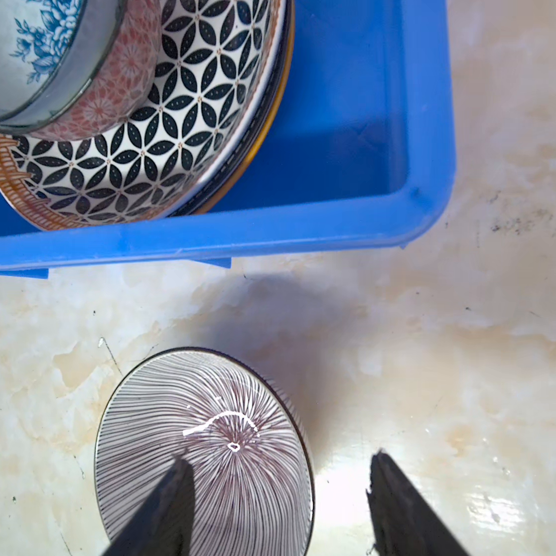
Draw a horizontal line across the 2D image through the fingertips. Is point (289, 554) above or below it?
below
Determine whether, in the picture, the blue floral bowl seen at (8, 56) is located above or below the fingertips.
above
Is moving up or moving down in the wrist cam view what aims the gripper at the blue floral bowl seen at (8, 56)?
up
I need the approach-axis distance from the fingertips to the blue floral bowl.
5.9 inches
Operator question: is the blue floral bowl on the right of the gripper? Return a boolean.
false
